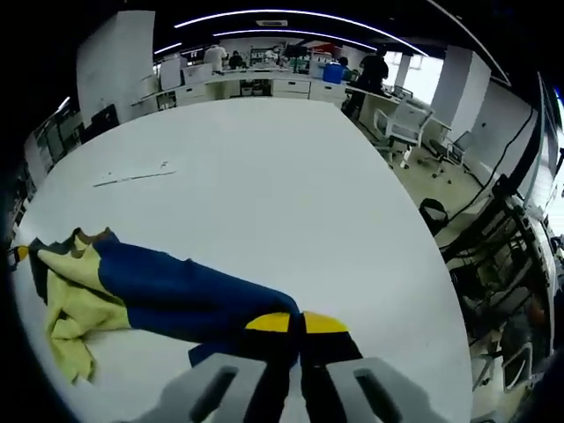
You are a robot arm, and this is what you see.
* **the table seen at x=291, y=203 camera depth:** 10.3 inches
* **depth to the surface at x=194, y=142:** 14.9 inches
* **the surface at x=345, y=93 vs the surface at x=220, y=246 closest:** The surface at x=220, y=246
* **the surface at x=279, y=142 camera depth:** 15.3 inches
